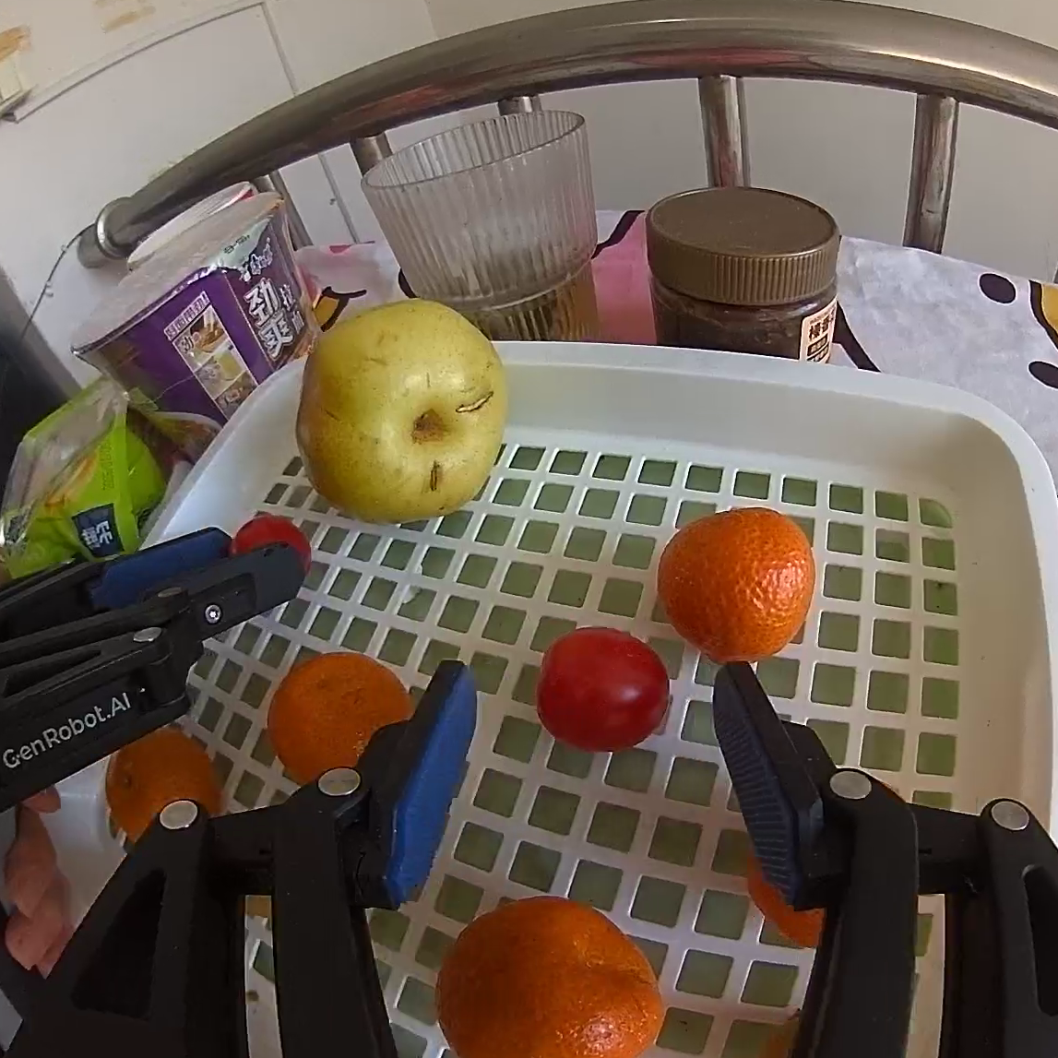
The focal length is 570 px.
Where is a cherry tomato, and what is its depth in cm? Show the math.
Location: (604, 688)
Edge pixels: (540, 676), (668, 705)
Size in the image = sqrt((668 - 540)**2 + (705 - 676)**2) = 131 px
True size ~ 3.0 cm
Distance from the camera = focal length * true size / size in the image = 570 * 3.0 / 131 = 13.1 cm
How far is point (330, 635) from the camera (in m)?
0.170
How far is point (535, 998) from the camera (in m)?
0.070
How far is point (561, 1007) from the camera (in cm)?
6.9
